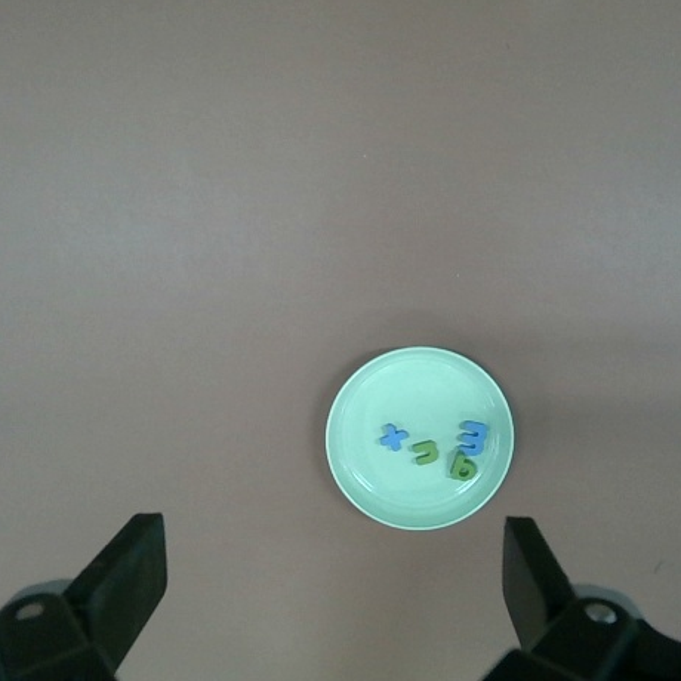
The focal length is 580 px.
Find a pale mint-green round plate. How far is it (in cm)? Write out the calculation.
Location: (422, 391)
Edges: (326, 438), (512, 438)
Apparent size = 512 − 326 = 186 px
True size ≈ 19.9 cm
Depth = focal length × true size / apparent size = 580 × 19.9 / 186 = 62.1 cm
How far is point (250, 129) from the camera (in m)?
0.599
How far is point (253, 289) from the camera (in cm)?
61.6
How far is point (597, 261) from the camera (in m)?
0.622
